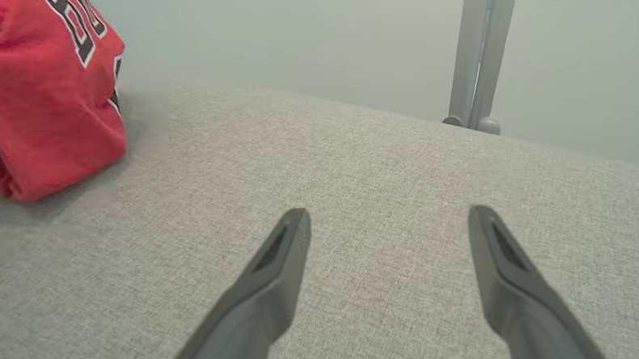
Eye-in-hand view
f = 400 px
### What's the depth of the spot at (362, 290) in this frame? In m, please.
0.206 meters

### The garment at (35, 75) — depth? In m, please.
0.244 meters

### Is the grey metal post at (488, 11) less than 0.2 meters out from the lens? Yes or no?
no

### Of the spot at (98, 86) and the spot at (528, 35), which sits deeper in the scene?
the spot at (528, 35)

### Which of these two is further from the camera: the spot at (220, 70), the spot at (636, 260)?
the spot at (220, 70)

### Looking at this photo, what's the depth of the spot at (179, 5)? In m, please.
0.727 meters

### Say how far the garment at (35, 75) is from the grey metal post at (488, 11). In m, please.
0.488 meters

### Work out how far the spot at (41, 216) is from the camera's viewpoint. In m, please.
0.275 meters

